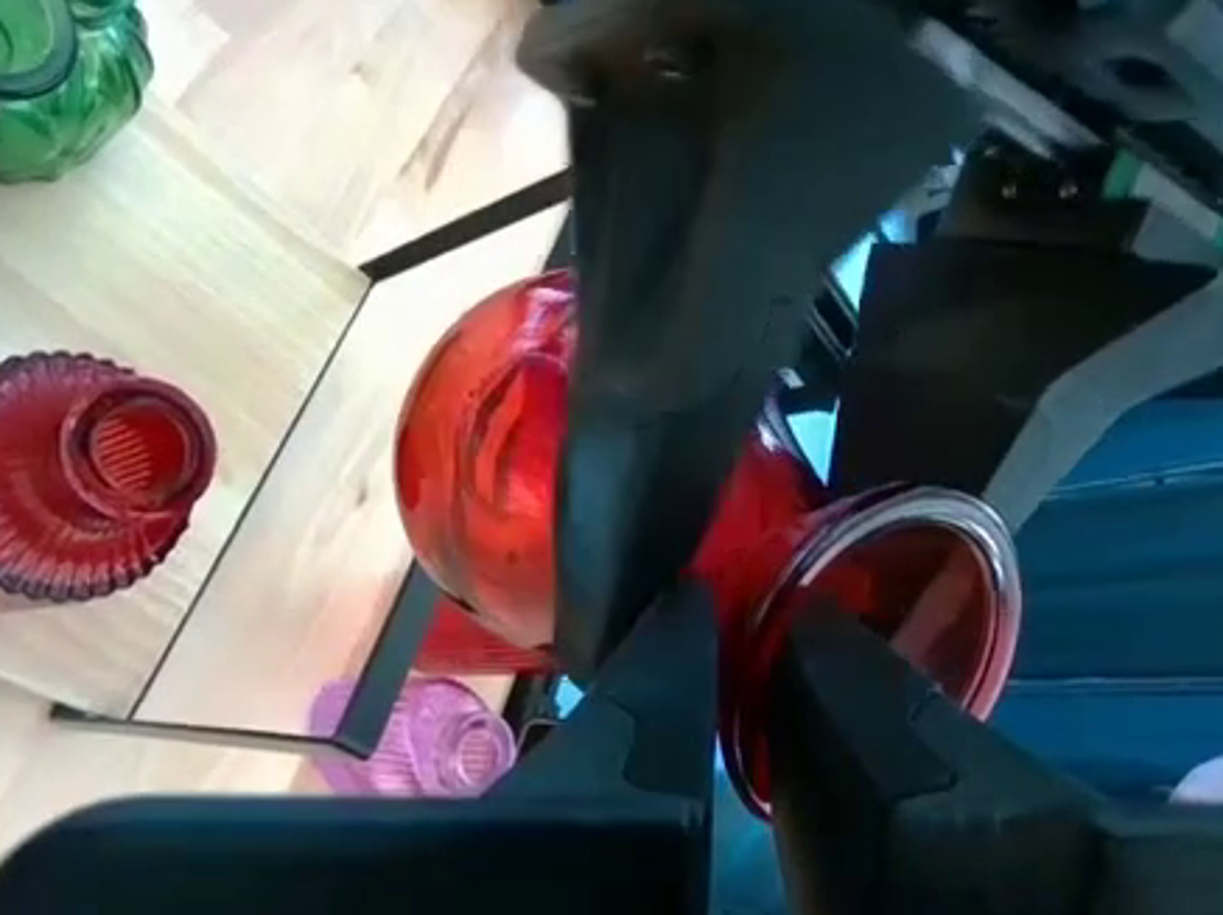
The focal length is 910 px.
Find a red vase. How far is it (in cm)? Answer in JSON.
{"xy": [15, 510], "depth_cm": 19.8}
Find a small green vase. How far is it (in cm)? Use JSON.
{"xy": [48, 135], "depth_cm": 26.4}
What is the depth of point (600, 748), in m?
0.064
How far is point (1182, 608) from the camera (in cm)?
231.6
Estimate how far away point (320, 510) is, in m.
0.405
